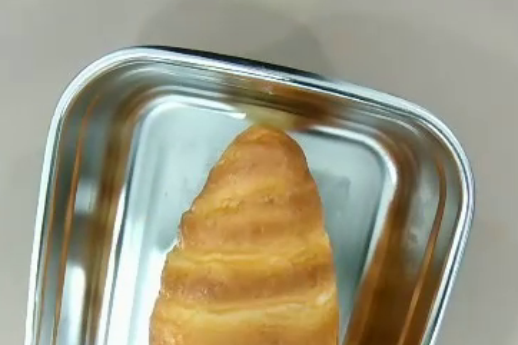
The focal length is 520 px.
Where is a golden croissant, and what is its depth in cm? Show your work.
Pixel: (246, 318)
Opposite edges: (162, 286), (337, 330)
Size in the image = √((337 − 162)² + (330 − 286)²) = 180 px
Real size ≈ 6.1 cm
Depth = focal length × real size / size in the image = 520 × 6.1 / 180 = 17.6 cm
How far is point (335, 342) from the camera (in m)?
0.175
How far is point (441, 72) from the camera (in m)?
0.183
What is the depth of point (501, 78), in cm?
18.0
